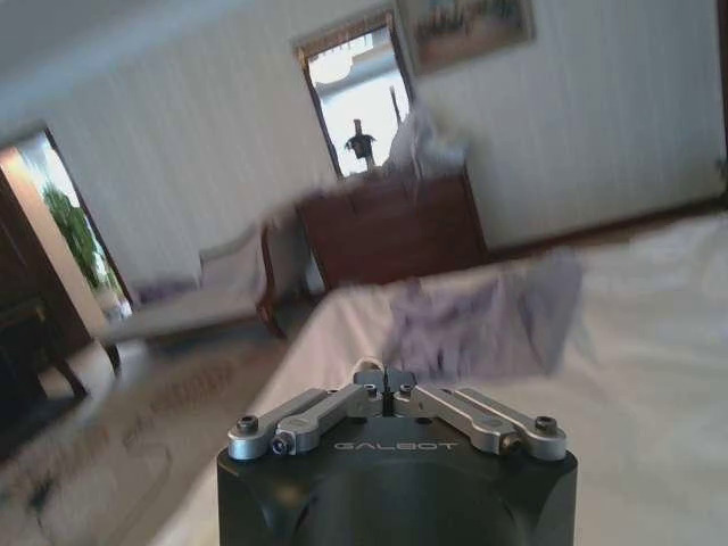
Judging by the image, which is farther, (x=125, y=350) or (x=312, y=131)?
(x=125, y=350)

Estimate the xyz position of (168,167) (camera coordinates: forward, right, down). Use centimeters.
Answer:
(370.2, -158.2, -90.8)

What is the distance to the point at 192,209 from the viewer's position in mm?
3788

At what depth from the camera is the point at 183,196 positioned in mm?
3764

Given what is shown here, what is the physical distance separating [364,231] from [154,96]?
207.0cm

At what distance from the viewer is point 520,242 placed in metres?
3.278

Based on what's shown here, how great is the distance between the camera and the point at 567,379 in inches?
32.44

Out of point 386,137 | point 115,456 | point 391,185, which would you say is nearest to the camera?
point 115,456

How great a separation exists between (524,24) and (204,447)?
10.099ft

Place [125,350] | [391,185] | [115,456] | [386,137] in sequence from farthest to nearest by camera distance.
[125,350], [386,137], [391,185], [115,456]

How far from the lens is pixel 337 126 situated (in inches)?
127.91

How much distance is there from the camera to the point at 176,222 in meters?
3.868

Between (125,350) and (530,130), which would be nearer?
(530,130)

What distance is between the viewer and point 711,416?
629 millimetres

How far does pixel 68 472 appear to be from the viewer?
233.9cm

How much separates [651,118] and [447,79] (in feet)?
4.319

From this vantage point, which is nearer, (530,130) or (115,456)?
(115,456)

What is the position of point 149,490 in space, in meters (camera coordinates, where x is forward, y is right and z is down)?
(1.964, -0.928, 0.947)

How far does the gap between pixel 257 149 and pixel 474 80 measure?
1.674 m

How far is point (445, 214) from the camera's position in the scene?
284.6cm

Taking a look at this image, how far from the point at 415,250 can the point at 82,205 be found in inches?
121.96

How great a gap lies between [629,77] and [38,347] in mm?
4379

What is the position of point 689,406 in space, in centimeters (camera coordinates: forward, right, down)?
(66.1, 49.2, 19.3)
